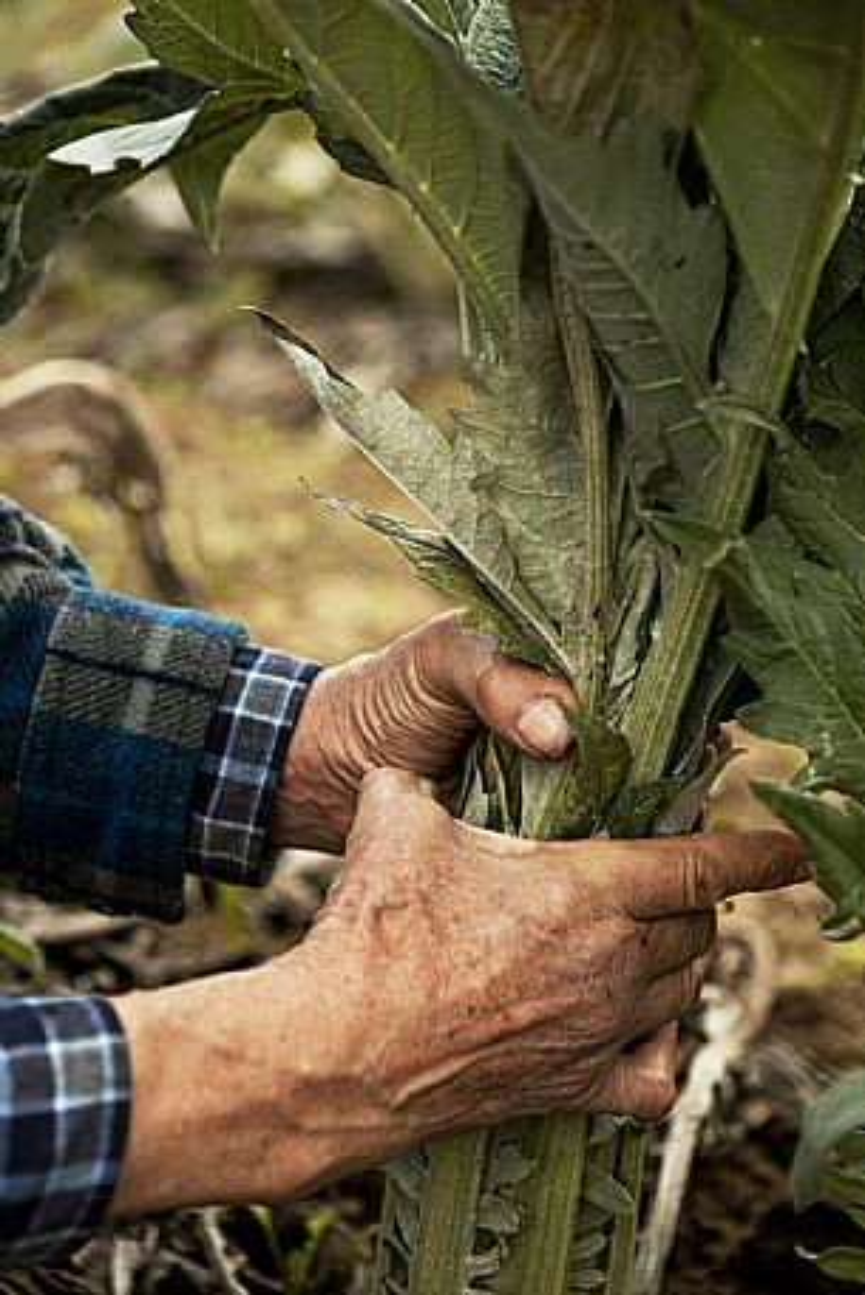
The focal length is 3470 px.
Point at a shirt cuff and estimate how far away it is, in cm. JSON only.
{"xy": [117, 752], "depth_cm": 154.4}
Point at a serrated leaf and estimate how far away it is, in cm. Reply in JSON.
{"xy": [625, 267], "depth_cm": 118.7}
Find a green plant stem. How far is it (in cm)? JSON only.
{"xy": [594, 488], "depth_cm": 127.4}
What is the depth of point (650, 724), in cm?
127.9
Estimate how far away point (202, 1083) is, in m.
1.205
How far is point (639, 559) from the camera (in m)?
1.288
